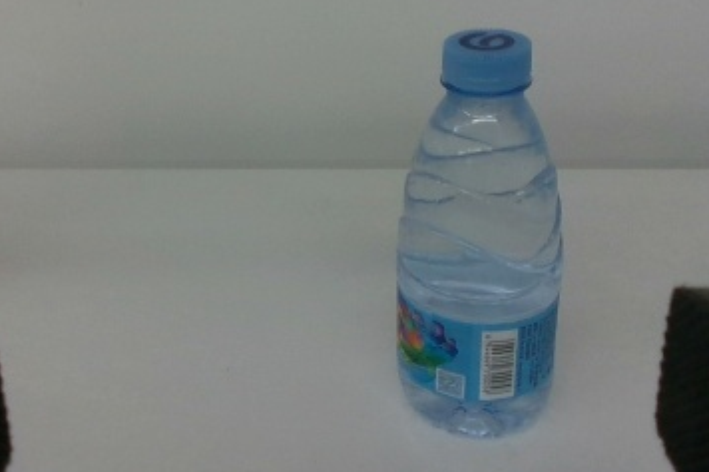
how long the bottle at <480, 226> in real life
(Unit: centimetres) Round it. 16
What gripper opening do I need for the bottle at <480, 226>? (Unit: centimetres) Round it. 6
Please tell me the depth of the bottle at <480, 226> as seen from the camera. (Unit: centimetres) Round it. 33
